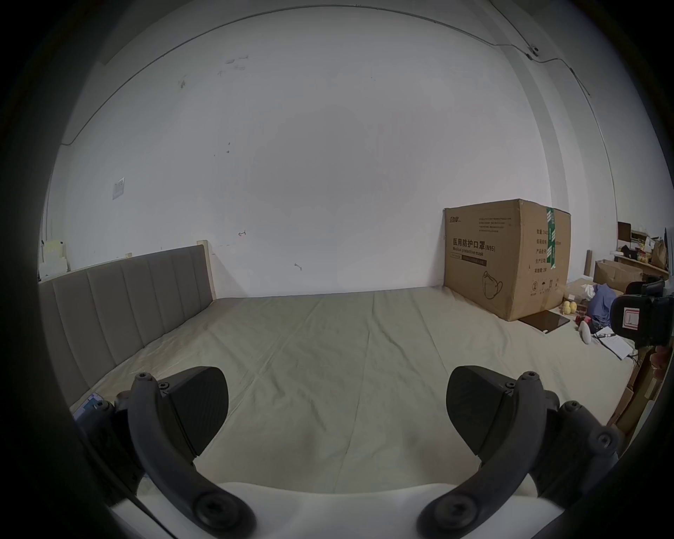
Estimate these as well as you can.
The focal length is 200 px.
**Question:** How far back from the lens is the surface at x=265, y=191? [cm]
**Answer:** approximately 105.7 cm

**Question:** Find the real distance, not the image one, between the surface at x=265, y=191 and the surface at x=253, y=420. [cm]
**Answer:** approximately 110.2 cm

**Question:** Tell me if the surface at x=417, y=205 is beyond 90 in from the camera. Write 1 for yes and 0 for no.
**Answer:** 0

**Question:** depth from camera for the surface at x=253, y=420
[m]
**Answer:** approximately 0.311 m

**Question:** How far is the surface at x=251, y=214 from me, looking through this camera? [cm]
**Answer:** approximately 107.9 cm

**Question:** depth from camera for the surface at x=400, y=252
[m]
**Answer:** approximately 1.161 m

